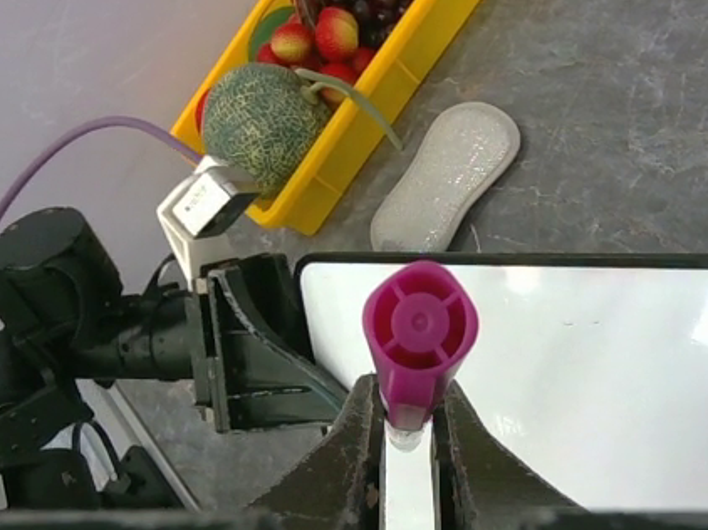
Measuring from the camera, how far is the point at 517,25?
1.876ft

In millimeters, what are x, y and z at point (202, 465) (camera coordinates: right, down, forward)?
(-138, 185, 606)

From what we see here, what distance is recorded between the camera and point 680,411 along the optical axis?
0.856 ft

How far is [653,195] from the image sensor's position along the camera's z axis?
0.428 metres

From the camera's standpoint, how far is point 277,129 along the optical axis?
1.871 feet

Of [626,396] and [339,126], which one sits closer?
[626,396]

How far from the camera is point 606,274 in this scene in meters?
0.274

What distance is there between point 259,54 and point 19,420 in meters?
0.393

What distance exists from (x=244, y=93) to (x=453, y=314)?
528mm

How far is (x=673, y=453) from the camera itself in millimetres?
268

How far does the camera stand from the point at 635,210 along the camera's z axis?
1.419ft

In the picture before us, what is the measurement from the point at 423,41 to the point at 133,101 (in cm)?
34.8

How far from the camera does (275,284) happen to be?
447 millimetres

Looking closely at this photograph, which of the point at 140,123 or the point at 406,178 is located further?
the point at 140,123

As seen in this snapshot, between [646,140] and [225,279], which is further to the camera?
[646,140]

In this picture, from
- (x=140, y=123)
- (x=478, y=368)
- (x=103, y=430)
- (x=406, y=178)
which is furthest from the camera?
(x=140, y=123)

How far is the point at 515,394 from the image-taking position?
1.077 ft

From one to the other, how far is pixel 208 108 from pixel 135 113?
21.3 centimetres

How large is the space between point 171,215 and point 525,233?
0.811 feet

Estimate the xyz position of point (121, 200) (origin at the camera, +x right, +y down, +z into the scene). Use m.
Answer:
(-0.267, -0.073, 0.797)

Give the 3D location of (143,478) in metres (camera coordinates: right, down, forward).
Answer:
(-0.200, 0.205, 0.633)

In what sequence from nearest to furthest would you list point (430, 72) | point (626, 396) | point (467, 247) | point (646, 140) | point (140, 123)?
point (626, 396), point (646, 140), point (467, 247), point (430, 72), point (140, 123)

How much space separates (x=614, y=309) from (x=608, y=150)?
0.227 metres
